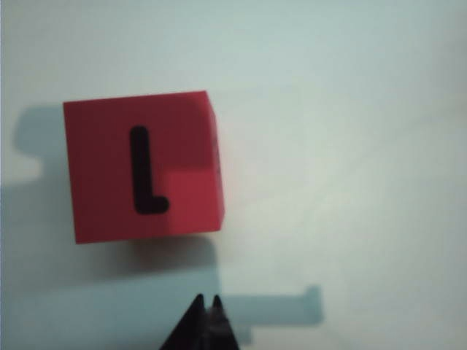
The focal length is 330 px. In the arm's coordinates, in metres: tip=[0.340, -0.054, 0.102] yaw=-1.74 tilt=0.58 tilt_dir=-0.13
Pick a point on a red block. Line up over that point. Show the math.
Red block: pixel (144, 167)
Spot straight below the gripper: (223, 262)
Error right in the picture ≈ -0.025 m
Error up in the picture ≈ 0.041 m
Picture right, in the arm's axes = (cos(yaw), sin(yaw)) = (cos(-1.74), sin(-1.74)) = (-0.168, -0.986)
Picture up, in the arm's axes = (-sin(yaw), cos(yaw)) = (0.986, -0.168)
Move = error right × picture right + error up × picture up = -0.025 × (-0.168, -0.986) + 0.041 × (0.986, -0.168) = (0.045, 0.018) m
Target = tip + move = (0.340, -0.054) + (0.045, 0.018) = (0.385, -0.036) m
Distance to move = √(0.045² + 0.018²) = 0.048 m
Already lined up (within 0.02 m)? 0.048 ≥ 0.02, so no
